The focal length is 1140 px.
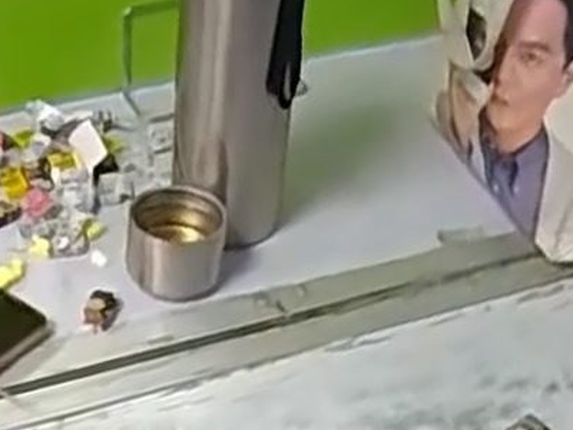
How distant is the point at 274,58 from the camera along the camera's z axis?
69.7cm

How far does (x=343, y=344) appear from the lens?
2.359ft

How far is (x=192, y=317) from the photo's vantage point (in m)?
0.720

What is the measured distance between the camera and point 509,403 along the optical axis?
69.0 cm

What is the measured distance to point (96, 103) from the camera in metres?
0.883

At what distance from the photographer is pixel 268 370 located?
69.7cm

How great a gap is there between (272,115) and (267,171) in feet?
0.149

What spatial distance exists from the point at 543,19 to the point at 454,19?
89 millimetres

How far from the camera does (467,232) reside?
81.0cm

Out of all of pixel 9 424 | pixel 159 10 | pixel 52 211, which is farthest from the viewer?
pixel 159 10

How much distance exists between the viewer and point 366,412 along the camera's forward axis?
67.4 cm

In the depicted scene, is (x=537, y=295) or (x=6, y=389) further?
(x=537, y=295)

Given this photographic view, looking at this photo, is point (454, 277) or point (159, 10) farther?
point (159, 10)

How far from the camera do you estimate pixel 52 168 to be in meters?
0.806

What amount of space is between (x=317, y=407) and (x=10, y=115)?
0.347 metres

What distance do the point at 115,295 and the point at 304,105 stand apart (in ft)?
0.878

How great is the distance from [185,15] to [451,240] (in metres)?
0.244

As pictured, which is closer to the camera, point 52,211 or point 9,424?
point 9,424

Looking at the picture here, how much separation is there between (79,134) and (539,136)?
0.323 meters

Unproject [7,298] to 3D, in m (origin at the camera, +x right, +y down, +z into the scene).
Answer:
(-0.175, 0.053, 0.708)

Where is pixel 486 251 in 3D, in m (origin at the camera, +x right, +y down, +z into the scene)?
(0.137, 0.025, 0.799)

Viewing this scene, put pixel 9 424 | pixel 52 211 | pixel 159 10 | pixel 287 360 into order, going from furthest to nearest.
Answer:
pixel 159 10, pixel 52 211, pixel 287 360, pixel 9 424

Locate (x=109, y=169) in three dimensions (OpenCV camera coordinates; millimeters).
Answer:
(-126, -32, 810)
